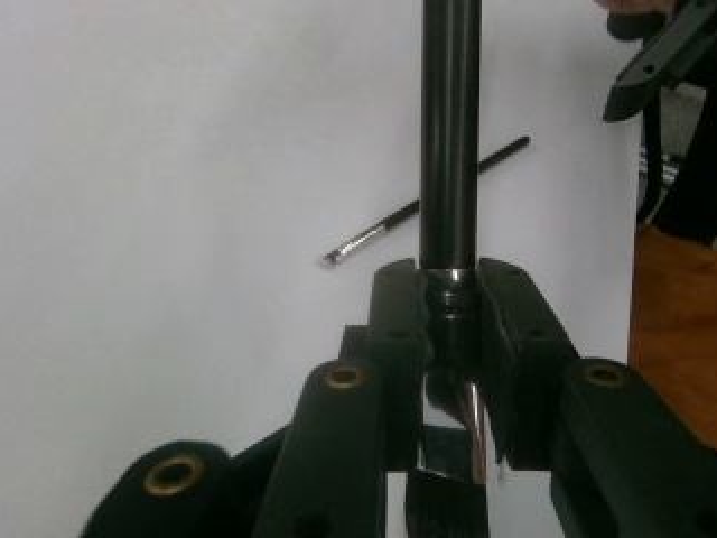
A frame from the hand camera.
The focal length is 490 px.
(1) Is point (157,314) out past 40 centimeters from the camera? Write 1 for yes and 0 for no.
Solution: 0
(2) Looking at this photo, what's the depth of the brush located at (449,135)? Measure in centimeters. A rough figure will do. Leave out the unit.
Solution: 8
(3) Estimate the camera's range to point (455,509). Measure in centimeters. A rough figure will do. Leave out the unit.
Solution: 9
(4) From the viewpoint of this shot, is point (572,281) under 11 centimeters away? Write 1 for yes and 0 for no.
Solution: 0
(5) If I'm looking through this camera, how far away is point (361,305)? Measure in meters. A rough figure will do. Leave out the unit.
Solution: 0.22
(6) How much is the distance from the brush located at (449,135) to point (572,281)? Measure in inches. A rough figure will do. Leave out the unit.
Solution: 8
